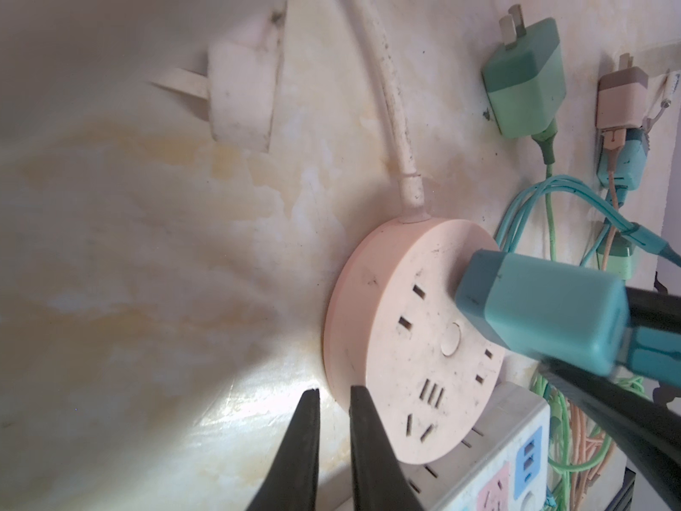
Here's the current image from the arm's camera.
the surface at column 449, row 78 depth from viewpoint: 0.15 meters
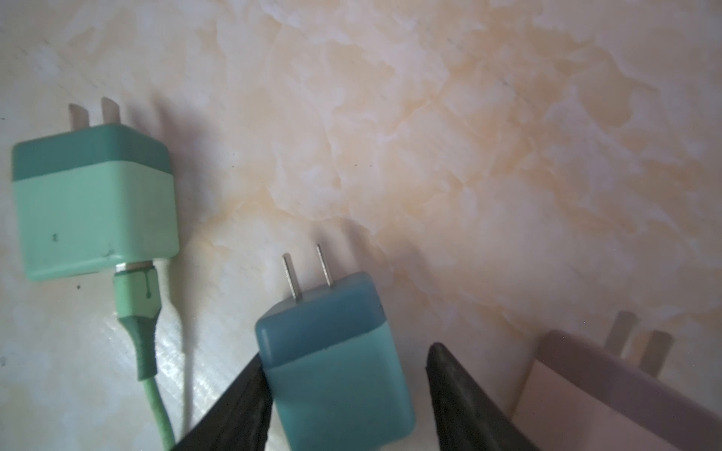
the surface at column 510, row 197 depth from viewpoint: 0.11 meters
